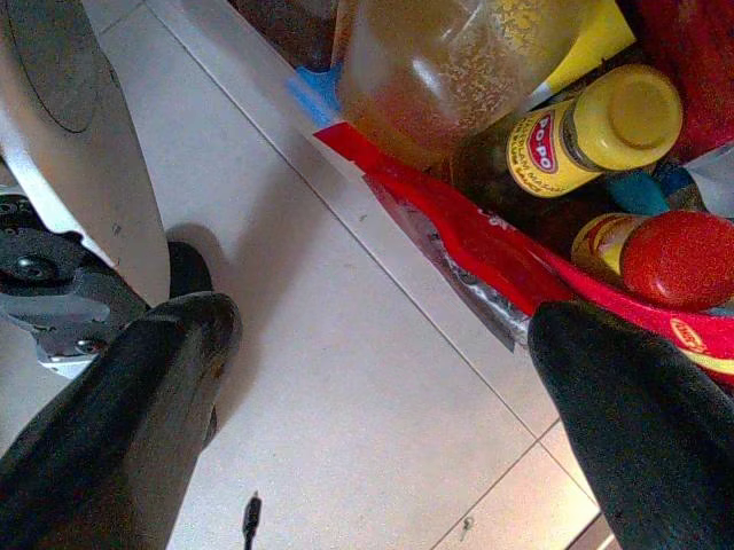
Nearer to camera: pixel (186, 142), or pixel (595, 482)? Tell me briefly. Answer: Pixel (595, 482) is nearer the lens.
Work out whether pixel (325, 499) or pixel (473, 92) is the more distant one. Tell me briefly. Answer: The farther one is pixel (325, 499).
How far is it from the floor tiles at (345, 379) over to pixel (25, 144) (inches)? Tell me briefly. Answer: Looks like 18.4 inches.
